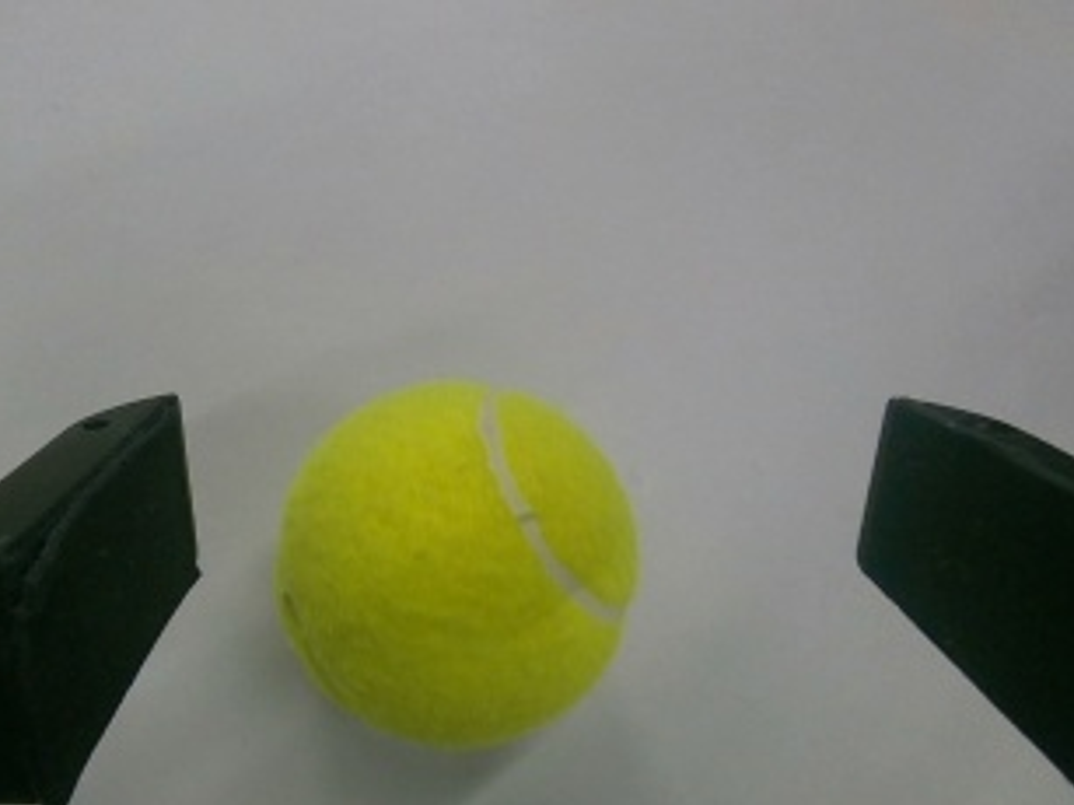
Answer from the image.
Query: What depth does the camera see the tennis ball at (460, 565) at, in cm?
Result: about 11.4 centimeters
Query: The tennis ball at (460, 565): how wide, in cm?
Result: about 6.1 centimeters
